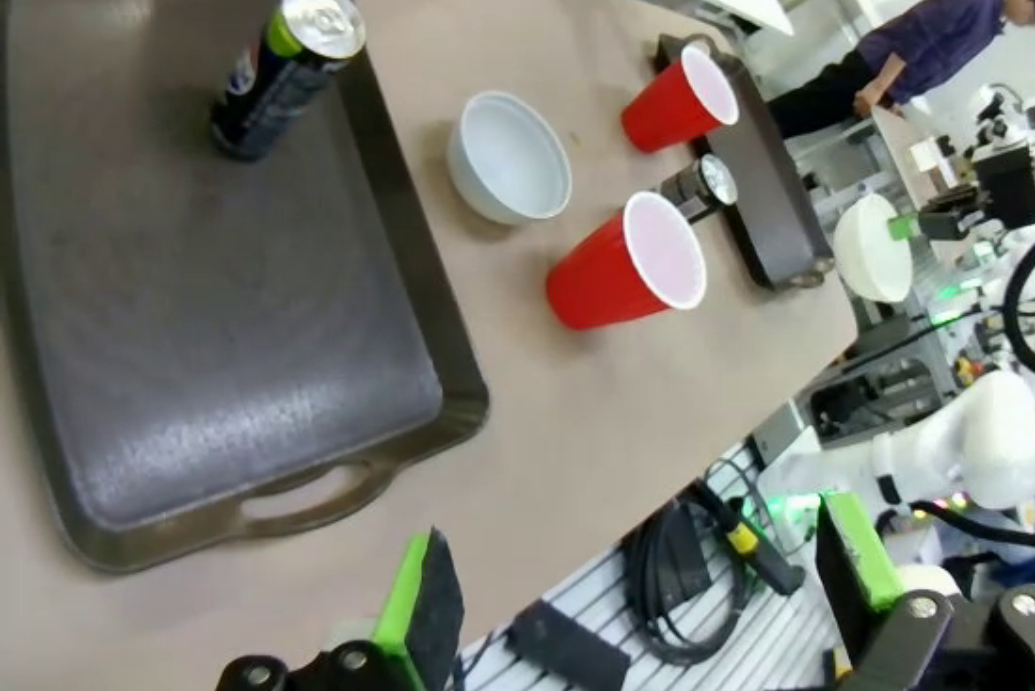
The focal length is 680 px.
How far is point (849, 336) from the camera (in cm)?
106.9
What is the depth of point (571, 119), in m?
0.694
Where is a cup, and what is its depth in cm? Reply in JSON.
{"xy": [642, 266], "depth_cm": 50.0}
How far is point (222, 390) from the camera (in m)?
0.328
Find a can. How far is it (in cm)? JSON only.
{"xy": [311, 34], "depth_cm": 31.8}
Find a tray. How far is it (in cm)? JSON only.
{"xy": [232, 330], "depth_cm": 34.5}
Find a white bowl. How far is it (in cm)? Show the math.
Location: (509, 162)
Opposite edges: (461, 116), (558, 214)
Size in pixels = √((558 - 461)² + (214 - 116)²) = 138 px
Physical size ≈ 10.9 cm
Distance from the camera = focal length × physical size / size in pixels = 680 × 10.9 / 138 = 53.7 cm
